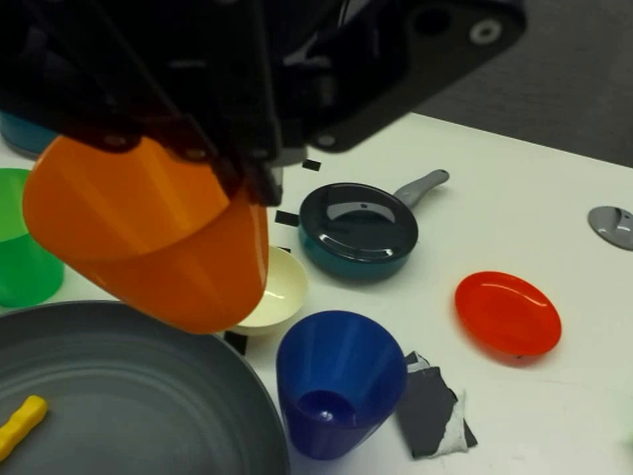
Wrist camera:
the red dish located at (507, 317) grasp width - 9.6 cm
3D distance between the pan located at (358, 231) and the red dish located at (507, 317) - 15.1 cm
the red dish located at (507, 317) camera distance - 42.3 cm
